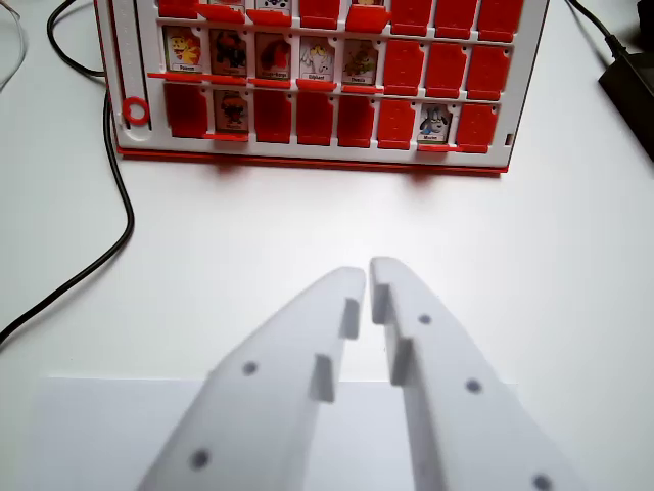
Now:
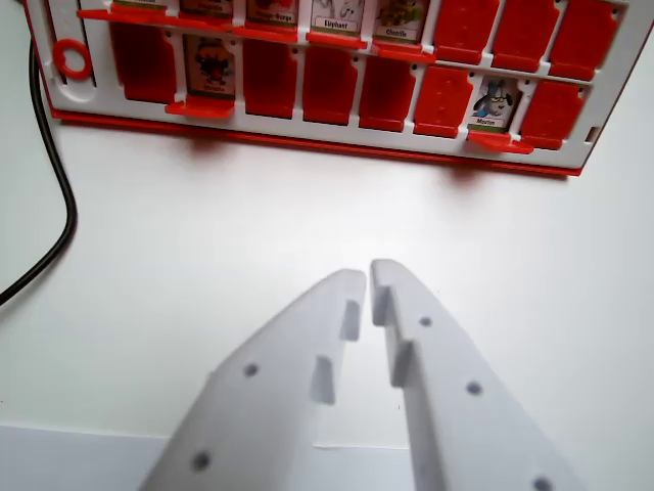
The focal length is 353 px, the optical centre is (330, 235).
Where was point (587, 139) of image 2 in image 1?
[506, 143]
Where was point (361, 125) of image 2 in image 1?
[339, 144]
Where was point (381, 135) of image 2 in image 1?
[355, 151]
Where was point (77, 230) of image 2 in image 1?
[133, 232]
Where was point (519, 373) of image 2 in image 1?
[478, 317]
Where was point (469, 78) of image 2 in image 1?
[412, 106]
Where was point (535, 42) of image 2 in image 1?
[454, 77]
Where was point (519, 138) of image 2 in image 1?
[455, 146]
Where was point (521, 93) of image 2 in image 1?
[451, 114]
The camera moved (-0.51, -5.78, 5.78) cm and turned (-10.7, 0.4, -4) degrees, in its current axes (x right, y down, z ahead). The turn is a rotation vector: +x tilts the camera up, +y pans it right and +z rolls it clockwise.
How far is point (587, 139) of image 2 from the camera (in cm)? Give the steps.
Match in image 1: (506, 143)
Lens distortion: small
Without the rotation = (506, 143) rotated by (10.7, -0.4, 4) degrees = (523, 82)
Disparity in x = 523 - 587 = -64 px
Pixels from centre = 523 - 330 = 193 px
Depth = (focal length * move right - pixels from centre * move ahead) / disparity = (353 * (-0.51) - 193 * 5.78) / (-64) = (-180.03 - 1115.54) / (-64) = -1295.57 / (-64) = 20.2 cm
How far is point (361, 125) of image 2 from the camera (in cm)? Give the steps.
Match in image 1: (339, 144)
Lens distortion: small
Without the rotation = (339, 144) rotated by (10.7, -0.4, 4) degrees = (346, 70)
Disparity in y = 70 - 125 = -55 px
Pixels from centre = 70 - 235 = -165 px
Depth = (focal length * move down - pixels from centre * move ahead) / disparity = (353 * (-5.78) - (-165) * 5.78) / (-55) = (-2040.34 - (-953.7)) / (-55) = -1086.64 / (-55) = 19.8 cm
